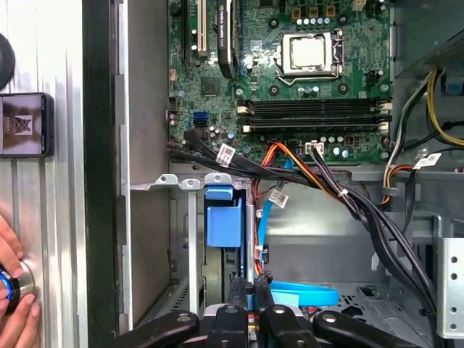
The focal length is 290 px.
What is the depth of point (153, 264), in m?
0.282
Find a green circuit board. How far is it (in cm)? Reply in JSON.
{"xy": [199, 87], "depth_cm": 32.5}
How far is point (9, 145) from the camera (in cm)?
35.7
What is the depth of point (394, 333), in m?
0.228
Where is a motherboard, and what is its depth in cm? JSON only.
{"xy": [292, 72], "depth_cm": 31.2}
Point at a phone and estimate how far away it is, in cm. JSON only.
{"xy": [27, 125], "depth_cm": 35.2}
